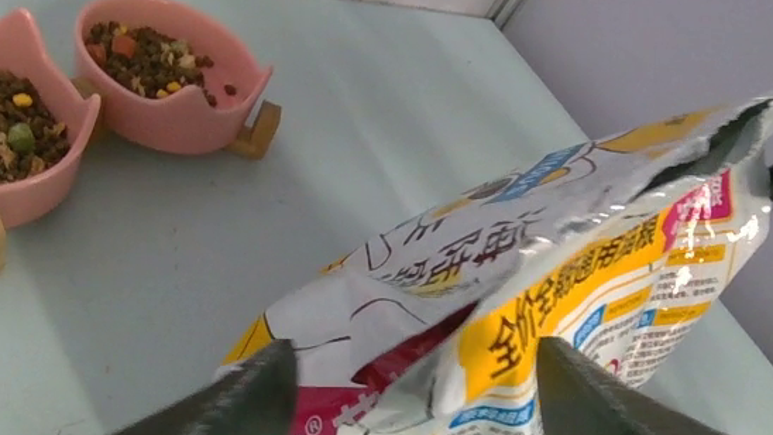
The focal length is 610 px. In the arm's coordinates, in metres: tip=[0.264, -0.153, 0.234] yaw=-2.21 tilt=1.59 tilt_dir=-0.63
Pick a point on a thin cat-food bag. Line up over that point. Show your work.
Thin cat-food bag: at (586, 278)
Going straight down, the gripper lands at: (406, 362)
Error right in the picture ≈ 0.078 m
Error up in the picture ≈ 0.066 m
Picture right, in the arm's axes = (cos(yaw), sin(yaw)) = (cos(-2.21), sin(-2.21)) = (-0.597, -0.803)
Picture up, in the arm's axes = (-sin(yaw), cos(yaw)) = (0.803, -0.597)
Move = error right · picture right + error up · picture up = 0.078 · (-0.597, -0.803) + 0.066 · (0.803, -0.597) = (0.006, -0.102) m
New position = tip + move = (0.264, -0.153) + (0.006, -0.102) = (0.270, -0.255) m
Length of the move = √(0.006² + (-0.102)²) = 0.102 m
Lined up already (within 0.02 m)? 0.102 ≥ 0.02, so no
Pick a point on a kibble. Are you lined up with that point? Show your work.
Kibble: at (154, 64)
Going straight down, the gripper lands at: (406, 362)
Error right in the picture ≈ -0.119 m
Error up in the picture ≈ 0.324 m
Picture right, in the arm's axes = (cos(yaw), sin(yaw)) = (cos(-2.21), sin(-2.21)) = (-0.597, -0.803)
Picture up, in the arm's axes = (-sin(yaw), cos(yaw)) = (0.803, -0.597)
Move = error right · picture right + error up · picture up = -0.119 · (-0.597, -0.803) + 0.324 · (0.803, -0.597) = (0.331, -0.098) m
New position = tip + move = (0.264, -0.153) + (0.331, -0.098) = (0.595, -0.251) m
Length of the move = √(0.331² + (-0.098)²) = 0.345 m
Lined up (within 0.02 m)? 0.345 ≥ 0.02, so no
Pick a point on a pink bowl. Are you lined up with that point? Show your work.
Pink bowl: at (174, 123)
Going straight down, the gripper lands at: (406, 362)
Error right in the picture ≈ -0.090 m
Error up in the picture ≈ 0.266 m
Picture right, in the arm's axes = (cos(yaw), sin(yaw)) = (cos(-2.21), sin(-2.21)) = (-0.597, -0.803)
Picture up, in the arm's axes = (-sin(yaw), cos(yaw)) = (0.803, -0.597)
Move = error right · picture right + error up · picture up = -0.090 · (-0.597, -0.803) + 0.266 · (0.803, -0.597) = (0.267, -0.087) m
New position = tip + move = (0.264, -0.153) + (0.267, -0.087) = (0.531, -0.240) m
Length of the move = √(0.267² + (-0.087)²) = 0.281 m
Lined up (within 0.02 m)? 0.281 ≥ 0.02, so no
